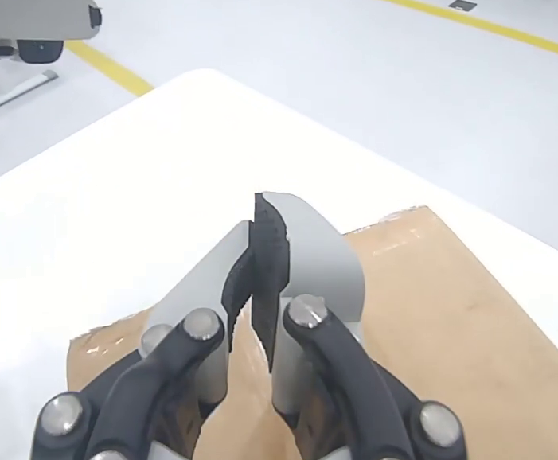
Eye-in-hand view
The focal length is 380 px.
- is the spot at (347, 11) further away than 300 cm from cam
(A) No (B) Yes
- (A) No
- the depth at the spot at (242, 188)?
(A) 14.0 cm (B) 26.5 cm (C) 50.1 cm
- (C) 50.1 cm
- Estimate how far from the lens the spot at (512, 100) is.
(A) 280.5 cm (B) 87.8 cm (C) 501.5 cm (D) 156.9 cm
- (D) 156.9 cm
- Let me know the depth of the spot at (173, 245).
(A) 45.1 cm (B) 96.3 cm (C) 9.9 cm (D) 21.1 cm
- (A) 45.1 cm
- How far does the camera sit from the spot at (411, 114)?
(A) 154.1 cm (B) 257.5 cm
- (A) 154.1 cm
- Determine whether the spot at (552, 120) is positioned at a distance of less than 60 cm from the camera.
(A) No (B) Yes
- (A) No
